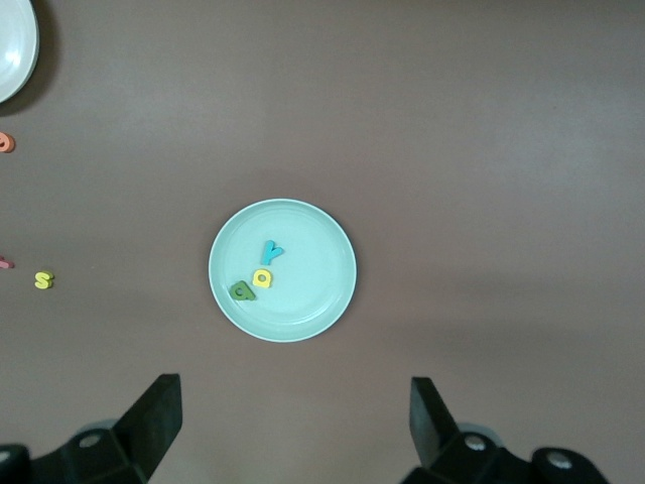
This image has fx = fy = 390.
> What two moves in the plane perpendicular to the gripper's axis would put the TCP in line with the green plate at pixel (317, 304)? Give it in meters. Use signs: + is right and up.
0.004, -0.070
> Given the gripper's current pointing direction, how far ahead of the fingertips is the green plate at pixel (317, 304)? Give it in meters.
0.380
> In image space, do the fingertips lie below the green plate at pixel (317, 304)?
yes
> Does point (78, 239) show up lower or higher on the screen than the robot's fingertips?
higher
